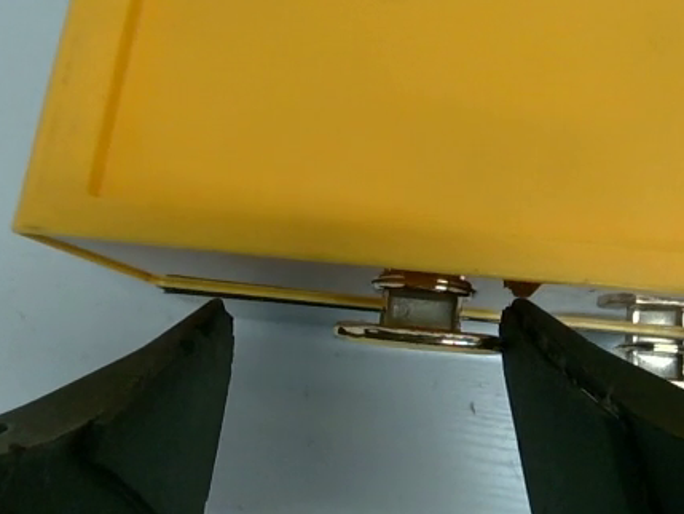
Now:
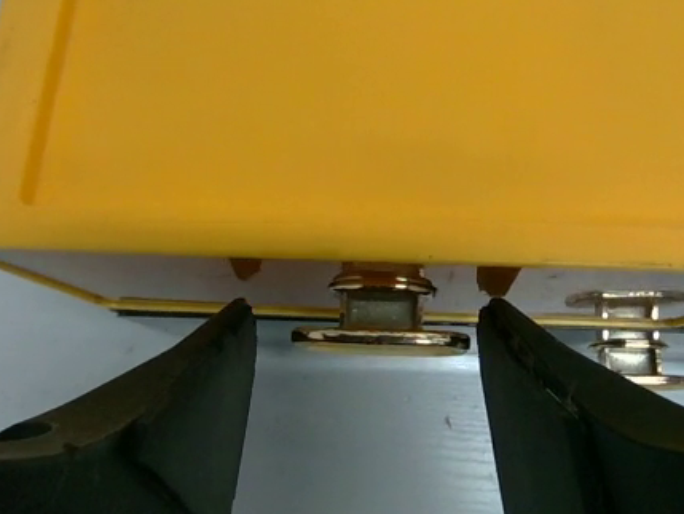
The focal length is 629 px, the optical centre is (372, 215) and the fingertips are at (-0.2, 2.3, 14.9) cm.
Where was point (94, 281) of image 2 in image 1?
[146, 262]
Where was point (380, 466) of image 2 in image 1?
[403, 445]
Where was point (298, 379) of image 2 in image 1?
[330, 355]
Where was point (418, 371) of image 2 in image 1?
[447, 358]
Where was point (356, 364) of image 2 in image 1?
[388, 350]
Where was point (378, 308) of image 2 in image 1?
[418, 306]
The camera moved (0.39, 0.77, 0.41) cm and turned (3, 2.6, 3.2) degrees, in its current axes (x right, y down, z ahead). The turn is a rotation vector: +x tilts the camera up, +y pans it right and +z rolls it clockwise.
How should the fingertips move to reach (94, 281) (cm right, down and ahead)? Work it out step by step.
Same point in image 1: (146, 262)
Lens distortion: small
With the camera's turn undone = (146, 262) rotated by (-3, -2.6, -3.2) degrees = (116, 310)
Parallax in y = 310 - 281 = 29 px
Pixels from centre = 310 - 215 = 95 px
Depth = (focal length * move down - pixels from centre * move ahead) / parallax = (629 * 0.77 - 95 * 0.41) / 29 = (484.33 - 38.95) / 29 = 445.38 / 29 = 15.4 cm
Right of the camera = (x - centre x) * depth / focal length = (94 - 372) * 15.4 / 629 = -6.8 cm
Down from the camera = (y - centre y) * depth / focal length = (281 - 215) * 15.4 / 629 = 1.6 cm
Offset = (right, down, depth) - fingertips = (-6.8, 1.6, 15.4) - (-0.2, 2.3, 14.9) = (-6.6, -0.7, 0.5) cm
Between the fingers? no
